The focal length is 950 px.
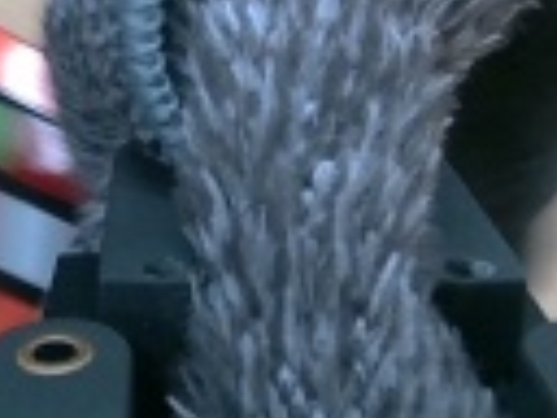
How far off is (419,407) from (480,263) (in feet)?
0.054

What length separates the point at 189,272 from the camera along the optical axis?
0.263 ft

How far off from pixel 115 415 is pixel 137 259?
0.019m

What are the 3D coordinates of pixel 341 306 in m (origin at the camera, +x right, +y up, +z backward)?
(0.005, -0.008, -0.077)

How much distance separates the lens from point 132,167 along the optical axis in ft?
0.317

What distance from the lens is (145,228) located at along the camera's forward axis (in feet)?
0.284

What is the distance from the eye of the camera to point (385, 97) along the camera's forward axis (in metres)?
0.086

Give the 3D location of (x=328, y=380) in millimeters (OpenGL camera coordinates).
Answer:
(4, -13, -73)

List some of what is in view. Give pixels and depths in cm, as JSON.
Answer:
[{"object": "cloth", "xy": [341, 167], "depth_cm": 8.3}]

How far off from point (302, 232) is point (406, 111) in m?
0.016

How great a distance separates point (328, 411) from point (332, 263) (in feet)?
0.041

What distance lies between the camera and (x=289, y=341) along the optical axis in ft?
0.247

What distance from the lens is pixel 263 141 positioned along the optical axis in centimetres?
8.4

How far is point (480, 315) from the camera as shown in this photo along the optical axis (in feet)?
0.269

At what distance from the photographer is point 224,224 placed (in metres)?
0.081
